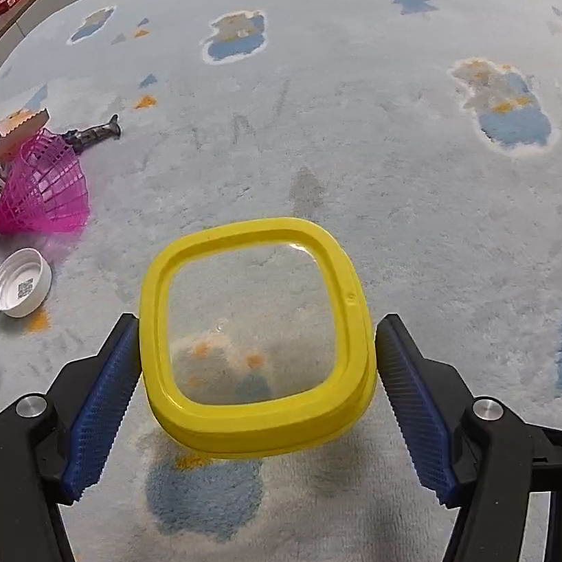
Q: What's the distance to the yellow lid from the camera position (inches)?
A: 6.7
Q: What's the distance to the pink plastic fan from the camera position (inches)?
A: 8.6
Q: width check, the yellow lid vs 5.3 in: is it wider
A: Nope
